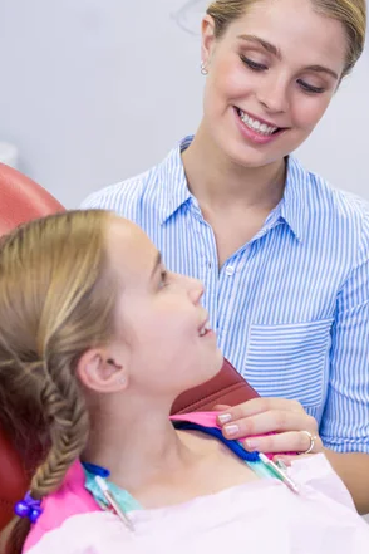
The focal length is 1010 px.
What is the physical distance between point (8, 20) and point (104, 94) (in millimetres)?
327

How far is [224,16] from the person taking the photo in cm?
143

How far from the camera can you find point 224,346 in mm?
1476

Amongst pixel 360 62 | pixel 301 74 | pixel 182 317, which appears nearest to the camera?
pixel 182 317

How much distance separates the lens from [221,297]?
147cm

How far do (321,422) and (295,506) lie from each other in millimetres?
459

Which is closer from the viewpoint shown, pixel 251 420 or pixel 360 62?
pixel 251 420

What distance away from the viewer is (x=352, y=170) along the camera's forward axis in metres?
2.28

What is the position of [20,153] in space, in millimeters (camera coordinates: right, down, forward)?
(-428, -322, 2619)

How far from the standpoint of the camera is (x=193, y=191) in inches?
59.7

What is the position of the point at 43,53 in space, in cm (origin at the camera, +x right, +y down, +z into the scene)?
(-35, -56, 251)

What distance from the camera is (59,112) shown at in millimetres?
2538

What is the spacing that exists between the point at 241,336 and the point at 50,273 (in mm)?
525

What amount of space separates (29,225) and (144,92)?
1.42 m

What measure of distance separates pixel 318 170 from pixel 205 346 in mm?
1323

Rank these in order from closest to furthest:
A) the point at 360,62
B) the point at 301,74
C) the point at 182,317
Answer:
1. the point at 182,317
2. the point at 301,74
3. the point at 360,62

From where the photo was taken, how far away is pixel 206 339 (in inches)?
42.0

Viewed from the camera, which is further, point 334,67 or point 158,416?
point 334,67

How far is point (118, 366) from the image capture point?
1041 millimetres

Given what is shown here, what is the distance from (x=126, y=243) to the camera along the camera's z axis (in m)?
1.05

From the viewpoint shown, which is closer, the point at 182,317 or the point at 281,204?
the point at 182,317

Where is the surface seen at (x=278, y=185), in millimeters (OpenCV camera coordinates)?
(141, -138, 1516)

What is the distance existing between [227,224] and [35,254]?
1.73 feet
